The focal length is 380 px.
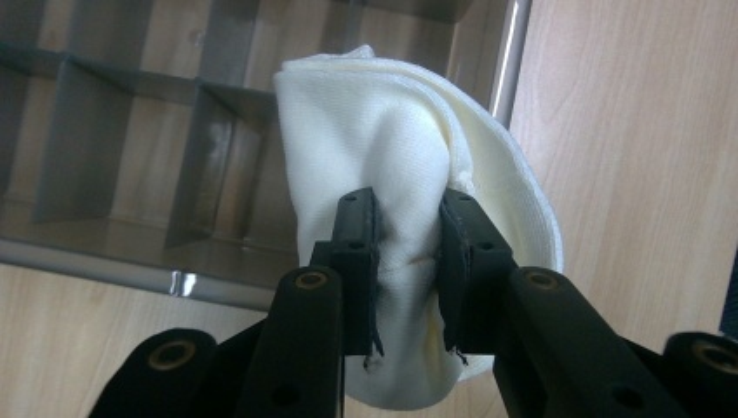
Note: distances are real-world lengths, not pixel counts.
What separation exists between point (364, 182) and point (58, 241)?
12.1cm

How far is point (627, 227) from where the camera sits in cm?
21.5

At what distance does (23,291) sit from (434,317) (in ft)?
0.78

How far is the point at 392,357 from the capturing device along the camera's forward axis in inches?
3.89

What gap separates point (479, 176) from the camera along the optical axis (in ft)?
0.37

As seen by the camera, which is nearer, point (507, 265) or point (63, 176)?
point (507, 265)

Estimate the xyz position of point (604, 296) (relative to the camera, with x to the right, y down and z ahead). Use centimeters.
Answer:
(13.6, 5.1, 21.4)

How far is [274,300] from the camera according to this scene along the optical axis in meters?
0.07

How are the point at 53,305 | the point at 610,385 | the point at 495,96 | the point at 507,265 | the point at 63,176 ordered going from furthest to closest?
the point at 53,305 > the point at 63,176 > the point at 495,96 > the point at 507,265 > the point at 610,385

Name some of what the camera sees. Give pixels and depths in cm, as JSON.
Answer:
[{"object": "folded white cloth", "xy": [409, 164], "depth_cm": 9.7}]

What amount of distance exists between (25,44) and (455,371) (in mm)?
277

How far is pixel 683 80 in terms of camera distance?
8.50 inches

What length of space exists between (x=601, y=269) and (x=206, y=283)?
0.21 meters

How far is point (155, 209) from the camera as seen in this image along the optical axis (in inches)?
8.29

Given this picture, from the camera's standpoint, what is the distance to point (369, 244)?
3.16 inches

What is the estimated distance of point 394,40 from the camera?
0.696ft

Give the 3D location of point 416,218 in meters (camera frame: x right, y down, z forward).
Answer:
(0.013, 0.003, 0.096)
